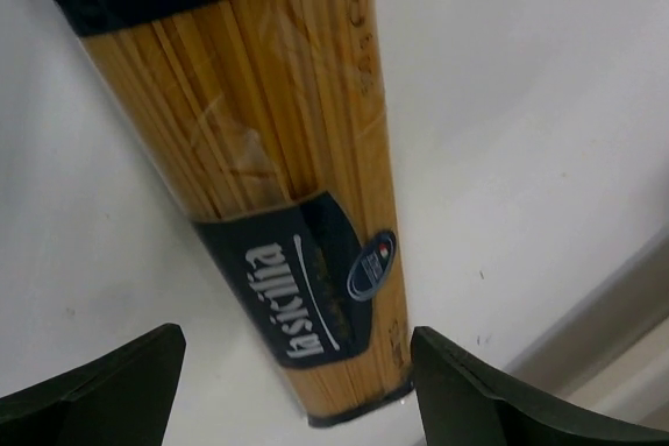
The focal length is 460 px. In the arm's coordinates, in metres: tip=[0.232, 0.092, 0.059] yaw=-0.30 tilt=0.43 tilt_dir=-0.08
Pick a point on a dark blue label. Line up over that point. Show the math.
Dark blue label: pixel (374, 264)
Where the gripper would land: (267, 281)
Gap right in the image ≈ 0.043 m
Gap up in the image ≈ -0.006 m (as if seen from straight overhead; perspective puts the point's pixel above the landing spot)
Image right, in the arm's axes = (cos(yaw), sin(yaw)) = (cos(-0.30), sin(-0.30)) = (0.955, -0.296)
Image up, in the arm's axes = (-sin(yaw), cos(yaw)) = (0.296, 0.955)
Move = gap right × image right + gap up × image up = 0.043 × (0.955, -0.296) + (-0.006) × (0.296, 0.955) = (0.039, -0.018) m
Target = tip + move = (0.232, 0.092) + (0.039, -0.018) = (0.271, 0.074) m
Distance to move = √(0.039² + (-0.018)²) = 0.043 m
Lined up to begin with (within 0.02 m)? 0.043 ≥ 0.02, so no
